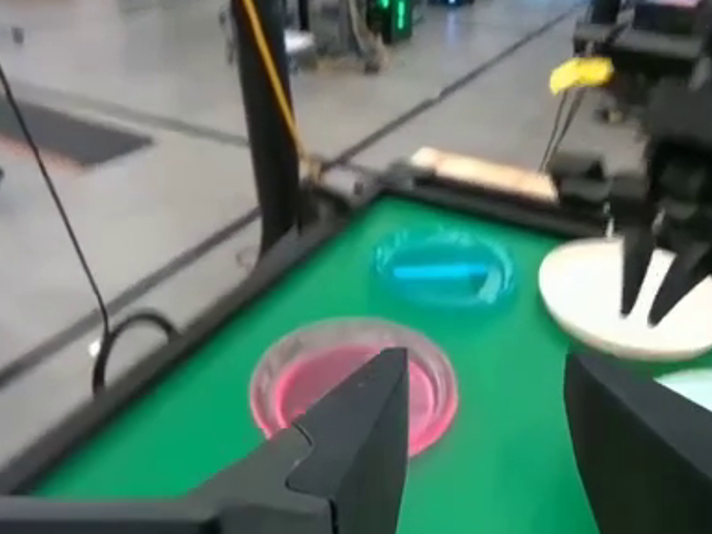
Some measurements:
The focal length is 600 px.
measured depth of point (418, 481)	40 centimeters
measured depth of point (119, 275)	224 centimeters
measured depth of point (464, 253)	65 centimeters
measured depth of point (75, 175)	296 centimeters
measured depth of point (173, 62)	454 centimeters
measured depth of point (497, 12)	590 centimeters
